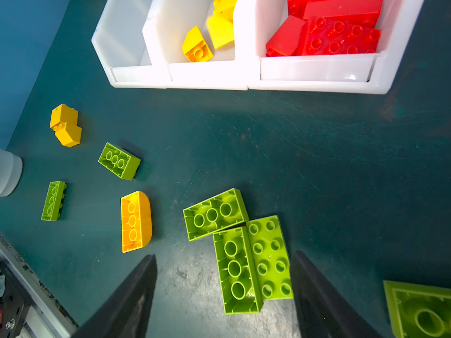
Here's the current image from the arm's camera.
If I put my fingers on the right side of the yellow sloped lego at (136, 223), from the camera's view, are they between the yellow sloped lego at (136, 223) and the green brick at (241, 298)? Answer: yes
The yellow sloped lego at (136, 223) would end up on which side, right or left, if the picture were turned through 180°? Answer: right
